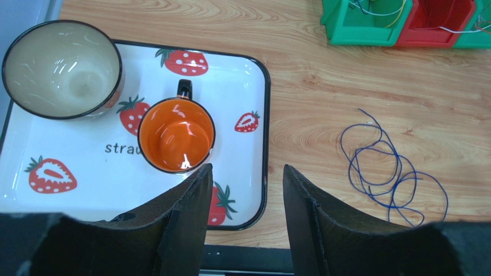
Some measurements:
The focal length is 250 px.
Does the beige bowl at x=63, y=75 fall inside the left half of the frame?
a) no
b) yes
b)
To look directly at the beige bowl at x=63, y=75, should a person facing the camera head-on turn left or right?
a) right
b) left
a)
In a horizontally flipped print of this photo, which half, right or left, should you tell a friend to check for the part of the strawberry-print tray at x=77, y=171?
a) left
b) right
b)
Suppose the strawberry-print tray at x=77, y=171 gets bumped leftward in the photo. Does that move it toward the centre?
a) yes
b) no
b)
